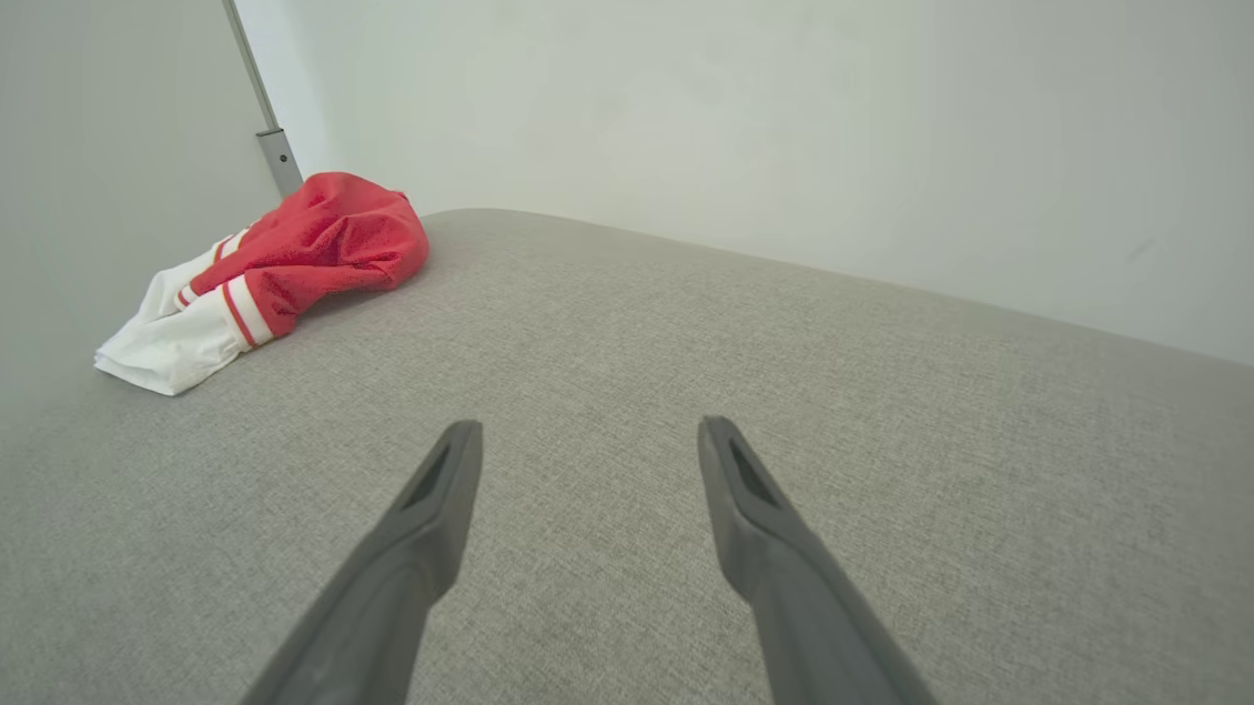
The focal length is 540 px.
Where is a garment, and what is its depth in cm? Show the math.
Position in the image: (263, 273)
Opposite edges: (95, 360), (410, 203)
Apparent size = sqrt((410 - 95)^2 + (360 - 203)^2) = 352 px
Actual size ≈ 21.7 cm
Distance from the camera = focal length * actual size / apparent size = 540 * 21.7 / 352 = 33.3 cm
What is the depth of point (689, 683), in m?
0.143
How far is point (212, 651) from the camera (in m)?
0.172
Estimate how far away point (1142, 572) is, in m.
0.152
